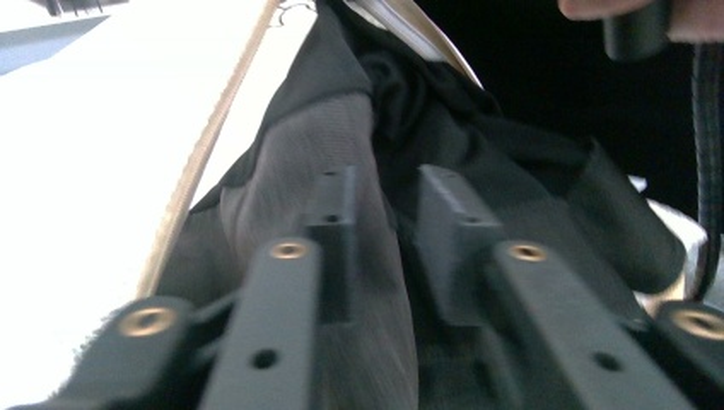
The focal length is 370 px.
depth from camera for the spot at pixel 40,35
[mm] Return JSON.

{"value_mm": 1389}

Tell me how far into the scene the spot at pixel 139,373 sits, measured from the camera. [mm] Return JSON.

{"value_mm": 48}

What's the straight distance from the spot at pixel 547,291 over to the spot at pixel 28,45, in mm? Return JSON.

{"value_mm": 1927}

Which is farther out, the spot at pixel 28,45 or the spot at pixel 277,380? Return JSON.

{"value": "spot at pixel 28,45"}

Is the distance from the camera to the spot at pixel 181,345 smaller than the distance from the camera to the spot at pixel 41,33? Return JSON.

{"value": true}

